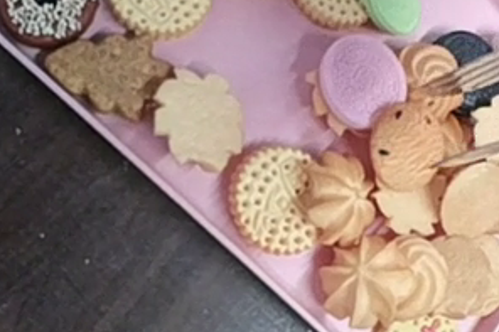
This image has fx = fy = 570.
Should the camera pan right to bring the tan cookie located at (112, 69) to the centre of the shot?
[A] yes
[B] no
[B] no

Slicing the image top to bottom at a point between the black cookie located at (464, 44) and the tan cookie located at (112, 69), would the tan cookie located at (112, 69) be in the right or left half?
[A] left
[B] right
[A] left

